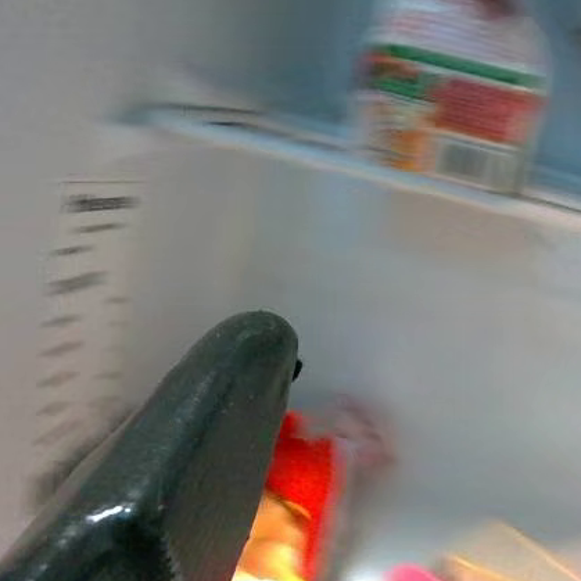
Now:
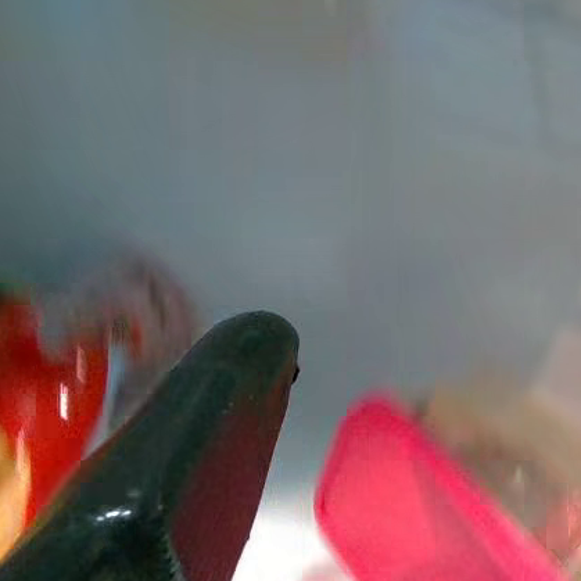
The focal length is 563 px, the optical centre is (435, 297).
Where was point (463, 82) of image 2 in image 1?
out of view
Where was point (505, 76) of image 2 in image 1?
out of view
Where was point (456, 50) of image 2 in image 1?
out of view
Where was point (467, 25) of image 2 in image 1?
out of view
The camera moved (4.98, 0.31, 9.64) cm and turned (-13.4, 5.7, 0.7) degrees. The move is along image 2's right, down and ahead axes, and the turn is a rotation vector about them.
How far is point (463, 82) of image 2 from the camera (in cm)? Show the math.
In image 1: out of view, so can't triangulate
Estimated depth ≈ 20.8 cm
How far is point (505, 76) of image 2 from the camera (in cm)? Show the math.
In image 1: out of view, so can't triangulate
Estimated depth ≈ 20.8 cm
